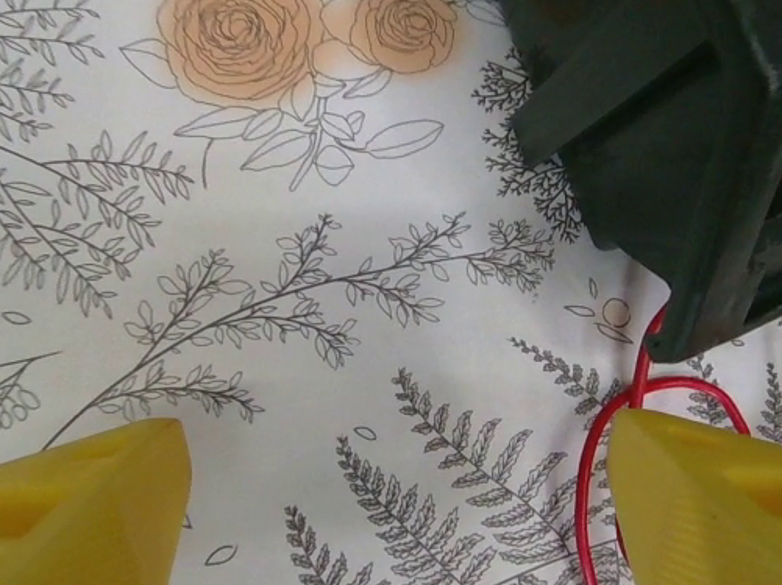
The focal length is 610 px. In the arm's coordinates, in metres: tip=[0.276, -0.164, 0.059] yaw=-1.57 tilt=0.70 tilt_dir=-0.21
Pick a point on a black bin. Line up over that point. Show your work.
Black bin: at (692, 159)
Going straight down, the gripper lands at: (360, 420)
Gap right in the image ≈ 0.050 m
Gap up in the image ≈ 0.045 m
Image right, in the arm's axes = (cos(yaw), sin(yaw)) = (cos(-1.57), sin(-1.57)) = (0.001, -1.000)
Image up, in the arm's axes = (-sin(yaw), cos(yaw)) = (1.000, 0.001)
Move = gap right × image right + gap up × image up = 0.050 × (0.001, -1.000) + 0.045 × (1.000, 0.001) = (0.045, -0.050) m
Target = tip + move = (0.276, -0.164) + (0.045, -0.050) = (0.321, -0.214) m
Length of the move = √(0.045² + (-0.050)²) = 0.067 m
Lined up to begin with (within 0.02 m)? 0.067 ≥ 0.02, so no
